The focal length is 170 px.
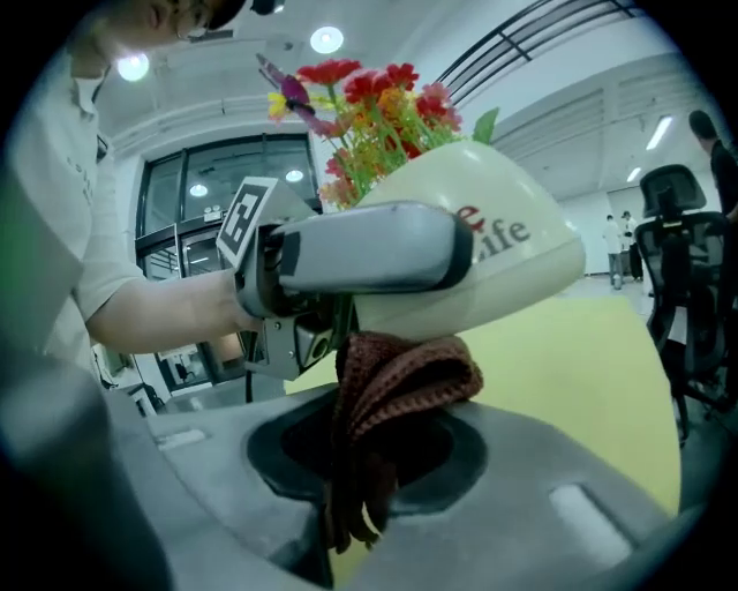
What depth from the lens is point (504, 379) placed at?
306 mm

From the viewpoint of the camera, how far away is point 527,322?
0.479 meters

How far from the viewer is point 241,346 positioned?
231.5cm

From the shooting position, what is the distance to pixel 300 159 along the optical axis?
303.0cm

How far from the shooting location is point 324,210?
2917mm

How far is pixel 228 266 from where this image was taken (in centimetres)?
231.7

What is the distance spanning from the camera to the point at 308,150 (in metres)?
3.094
